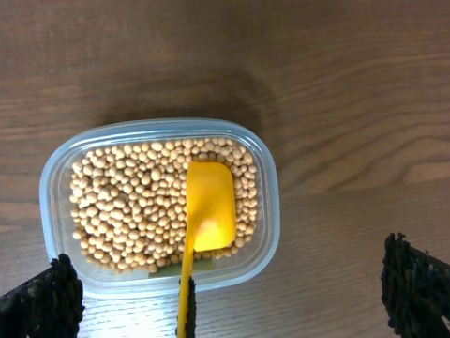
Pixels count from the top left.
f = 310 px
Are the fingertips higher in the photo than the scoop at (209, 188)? no
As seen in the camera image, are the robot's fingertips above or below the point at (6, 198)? below
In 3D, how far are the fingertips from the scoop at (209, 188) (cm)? 12.0cm
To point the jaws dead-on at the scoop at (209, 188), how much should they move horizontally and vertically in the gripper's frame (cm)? left: 0.8cm / down: 3.0cm
